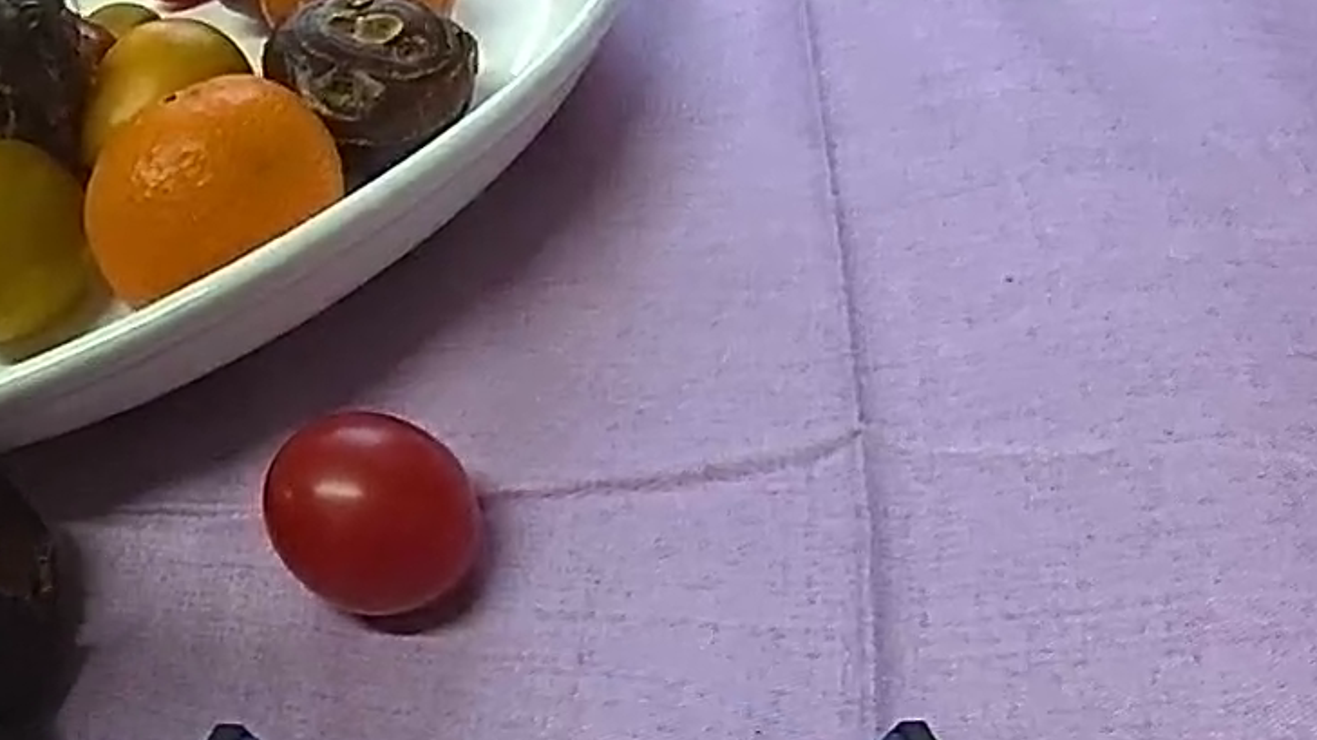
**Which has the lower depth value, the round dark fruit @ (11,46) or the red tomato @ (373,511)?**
the red tomato

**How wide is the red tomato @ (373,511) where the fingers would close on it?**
about 1.2 in

